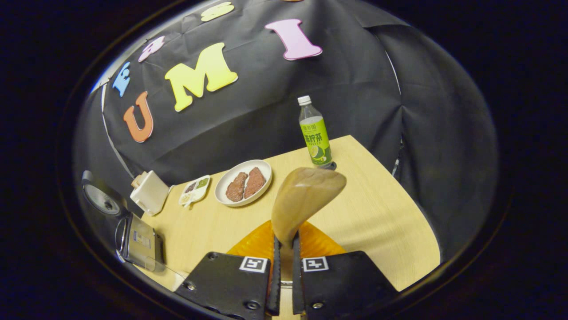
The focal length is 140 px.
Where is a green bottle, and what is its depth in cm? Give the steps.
Location: (314, 133)
Edges: (303, 134), (326, 128)
Size in pixels = √((326 - 303)² + (134 - 128)²) = 24 px
Real size ≈ 5.7 cm
Depth = focal length · real size / size in pixels = 140 · 5.7 / 24 = 33.2 cm
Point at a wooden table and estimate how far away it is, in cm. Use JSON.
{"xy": [368, 213], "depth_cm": 22.3}
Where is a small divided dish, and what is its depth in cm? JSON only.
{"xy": [194, 190], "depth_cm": 47.8}
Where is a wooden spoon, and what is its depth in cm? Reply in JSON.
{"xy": [301, 200], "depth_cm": 7.8}
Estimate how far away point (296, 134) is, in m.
0.587
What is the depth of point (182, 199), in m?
0.453
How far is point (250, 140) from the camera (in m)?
0.591
